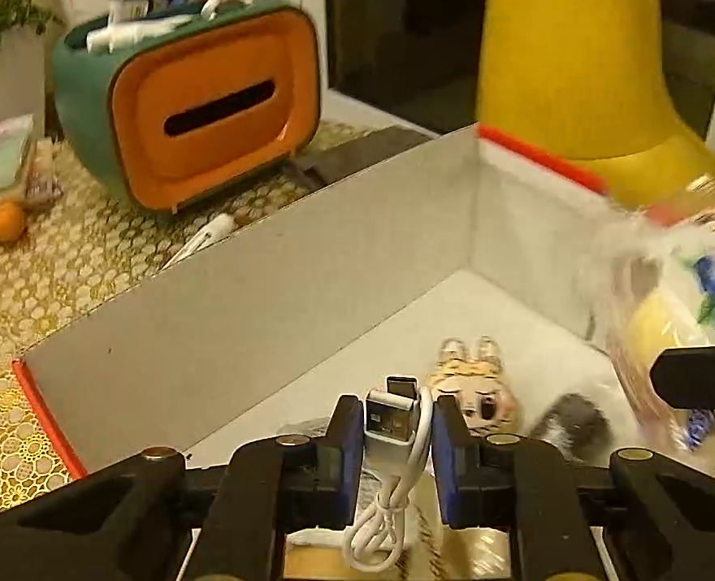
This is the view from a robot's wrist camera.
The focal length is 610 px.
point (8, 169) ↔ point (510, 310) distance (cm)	42.9
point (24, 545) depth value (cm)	6.3
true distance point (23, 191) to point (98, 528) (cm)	48.6
